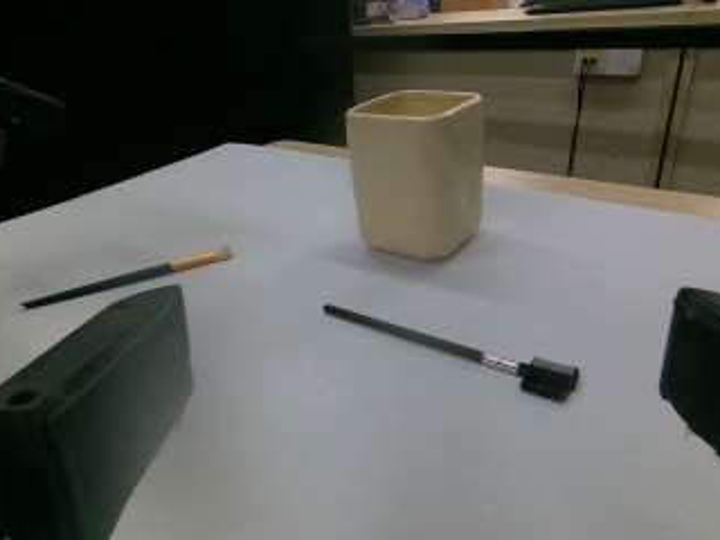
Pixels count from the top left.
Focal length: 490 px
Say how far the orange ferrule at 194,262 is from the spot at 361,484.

10.1 inches

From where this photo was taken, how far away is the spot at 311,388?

10.6 inches

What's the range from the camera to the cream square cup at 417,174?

12.9 inches

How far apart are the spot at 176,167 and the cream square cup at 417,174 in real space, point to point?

17.6 inches

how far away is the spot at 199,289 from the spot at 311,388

5.9 inches

